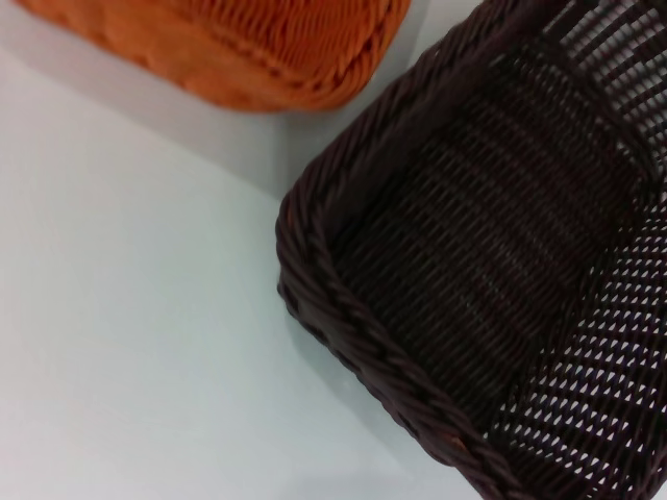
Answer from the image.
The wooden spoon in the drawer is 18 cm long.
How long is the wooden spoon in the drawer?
18 cm
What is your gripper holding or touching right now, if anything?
Nothing that can be seen
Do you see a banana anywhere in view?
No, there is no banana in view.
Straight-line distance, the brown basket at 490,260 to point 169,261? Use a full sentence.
The distance separating the brown basket at 490,260 and point 169,261 is roughly 6.9 inches.
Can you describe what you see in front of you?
I see a dark brown woven basket on the right, with no items visible inside it. Part of an orange woven one is at the top left, and both are on a plain white surface.
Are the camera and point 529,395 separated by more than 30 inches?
no
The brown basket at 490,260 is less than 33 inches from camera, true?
yes
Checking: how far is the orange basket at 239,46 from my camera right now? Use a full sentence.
Along the camera's viewing axis, the orange basket at 239,46 is 9.2 inches out.
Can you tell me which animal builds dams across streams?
The beaver
